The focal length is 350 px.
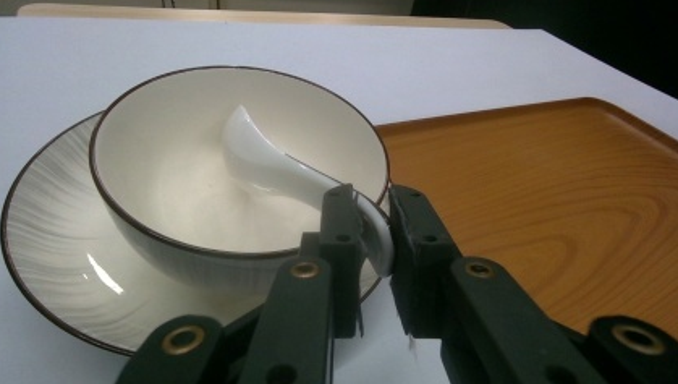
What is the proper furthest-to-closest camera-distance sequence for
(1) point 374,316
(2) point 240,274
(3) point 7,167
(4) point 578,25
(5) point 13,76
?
(4) point 578,25 → (5) point 13,76 → (3) point 7,167 → (1) point 374,316 → (2) point 240,274

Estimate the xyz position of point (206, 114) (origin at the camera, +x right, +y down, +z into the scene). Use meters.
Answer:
(-0.069, -0.041, 0.184)

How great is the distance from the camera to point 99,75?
279 mm

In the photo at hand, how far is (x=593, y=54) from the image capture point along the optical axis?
1.108 metres

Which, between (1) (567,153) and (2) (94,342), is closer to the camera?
(2) (94,342)

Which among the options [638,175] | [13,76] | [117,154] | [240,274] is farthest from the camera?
[638,175]

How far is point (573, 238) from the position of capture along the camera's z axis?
248 millimetres

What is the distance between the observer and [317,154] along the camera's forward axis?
0.191 metres

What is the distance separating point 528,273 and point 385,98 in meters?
0.207

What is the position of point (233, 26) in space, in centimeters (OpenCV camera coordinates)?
(-11.9, -18.7, 39.6)

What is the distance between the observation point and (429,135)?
0.307 m

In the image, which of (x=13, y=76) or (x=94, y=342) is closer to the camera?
(x=94, y=342)

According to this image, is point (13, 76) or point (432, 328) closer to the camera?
point (432, 328)

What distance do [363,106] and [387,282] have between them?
18.7 centimetres

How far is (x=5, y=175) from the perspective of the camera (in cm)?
19.5

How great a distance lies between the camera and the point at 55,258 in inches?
5.64

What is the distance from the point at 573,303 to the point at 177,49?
0.378 m

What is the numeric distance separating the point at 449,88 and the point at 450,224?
0.218 metres

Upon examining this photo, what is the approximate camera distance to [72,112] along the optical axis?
24.1 centimetres

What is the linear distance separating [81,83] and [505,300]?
32.3cm

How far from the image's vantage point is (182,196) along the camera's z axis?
17.8 centimetres

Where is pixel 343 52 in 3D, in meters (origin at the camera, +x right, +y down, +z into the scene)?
(0.006, -0.161, 0.407)

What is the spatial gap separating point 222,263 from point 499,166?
0.848 ft
